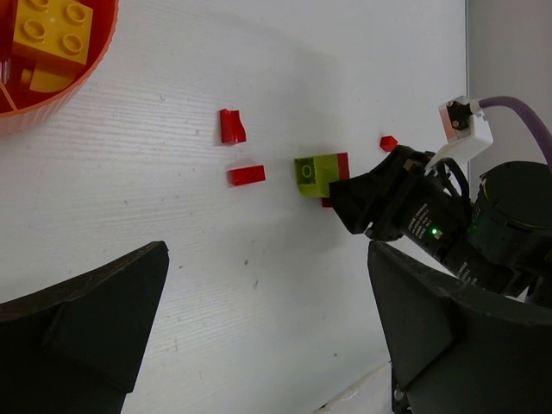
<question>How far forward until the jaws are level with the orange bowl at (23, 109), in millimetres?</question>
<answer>49 mm</answer>
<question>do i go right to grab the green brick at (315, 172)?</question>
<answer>Yes</answer>
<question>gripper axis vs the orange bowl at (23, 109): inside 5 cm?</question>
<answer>No</answer>
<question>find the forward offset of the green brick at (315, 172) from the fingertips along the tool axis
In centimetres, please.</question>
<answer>18.0 cm</answer>
